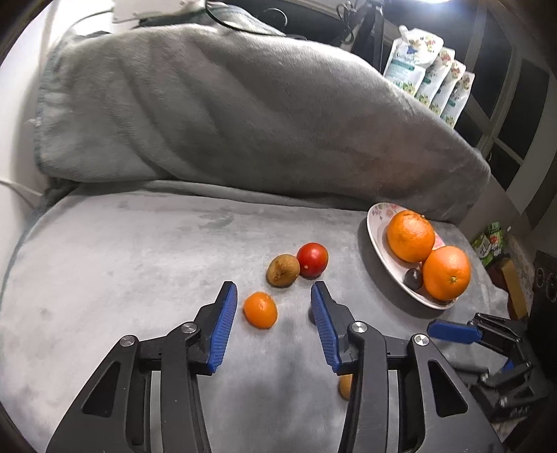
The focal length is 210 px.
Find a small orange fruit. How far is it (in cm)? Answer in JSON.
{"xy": [260, 310], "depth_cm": 15.1}
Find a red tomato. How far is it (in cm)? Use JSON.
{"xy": [312, 260], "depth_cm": 19.1}
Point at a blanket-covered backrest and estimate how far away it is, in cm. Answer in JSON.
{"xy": [244, 122], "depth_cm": 18.9}
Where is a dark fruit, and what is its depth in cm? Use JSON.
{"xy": [413, 279], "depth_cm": 21.2}
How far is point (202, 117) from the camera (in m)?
0.179
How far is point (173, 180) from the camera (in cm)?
23.1
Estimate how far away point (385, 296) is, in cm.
20.7
